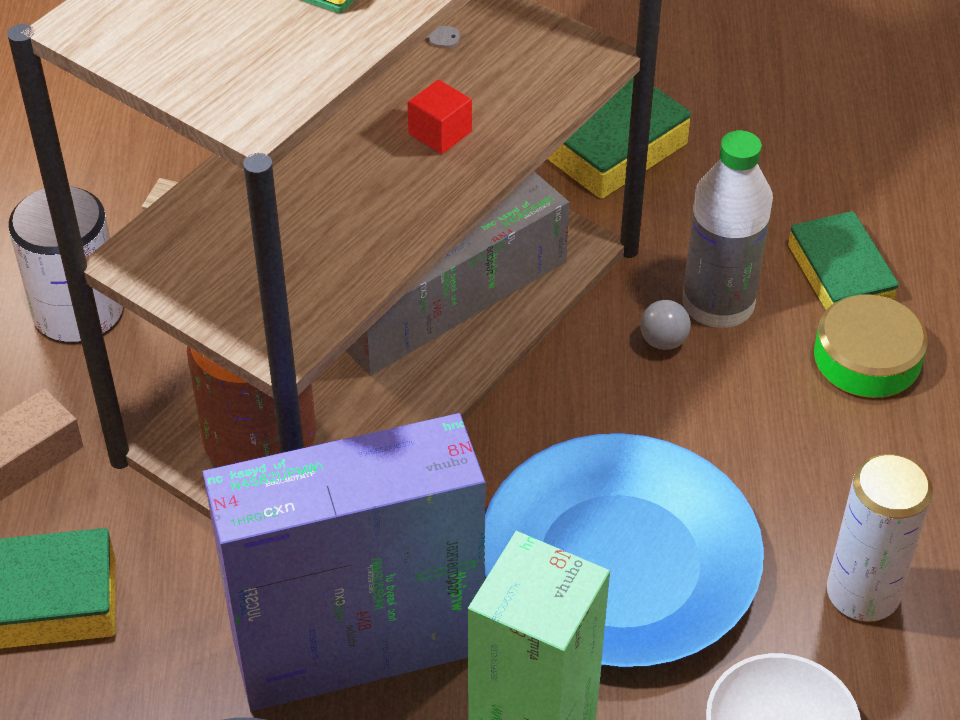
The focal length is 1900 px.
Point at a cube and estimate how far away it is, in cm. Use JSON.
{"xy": [440, 116], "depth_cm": 133.3}
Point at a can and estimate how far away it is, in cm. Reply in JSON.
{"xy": [878, 537], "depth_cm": 127.2}
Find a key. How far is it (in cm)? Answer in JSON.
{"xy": [444, 37], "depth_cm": 143.4}
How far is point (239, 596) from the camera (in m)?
1.198
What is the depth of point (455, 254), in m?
1.473
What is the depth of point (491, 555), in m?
1.364
